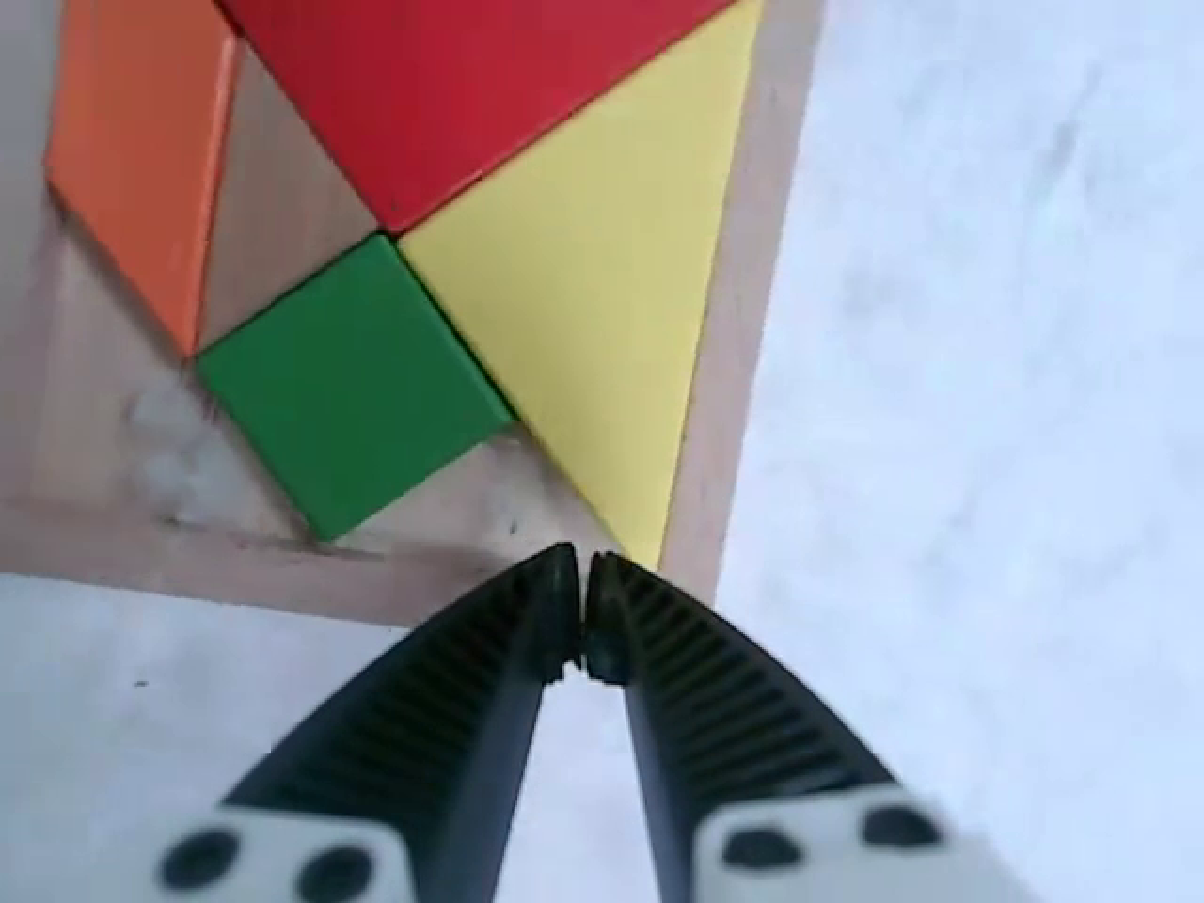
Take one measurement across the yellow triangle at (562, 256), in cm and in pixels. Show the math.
Physical span ≈ 4.5 cm
Opposite edges: (414, 229), (707, 283)
Span in the image = √((707 − 414)² + (283 − 229)²) = 298 px
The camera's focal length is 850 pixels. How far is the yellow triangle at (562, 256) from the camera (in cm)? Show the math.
Depth = focal length × physical span / span in the image = 850 × 4.5 / 298 = 12.8 cm
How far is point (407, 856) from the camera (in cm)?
7.4
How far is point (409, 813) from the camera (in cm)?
7.9
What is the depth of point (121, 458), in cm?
13.4
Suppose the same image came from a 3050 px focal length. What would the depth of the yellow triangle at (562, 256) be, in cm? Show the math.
Depth = focal length × physical span / span in the image = 3050 × 4.5 / 298 = 46.1 cm
